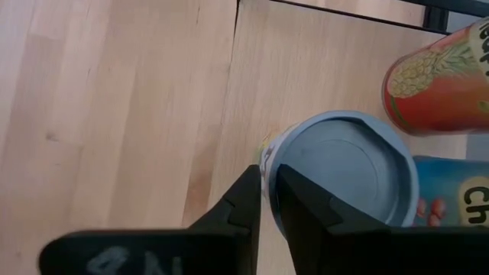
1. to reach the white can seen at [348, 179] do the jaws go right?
yes
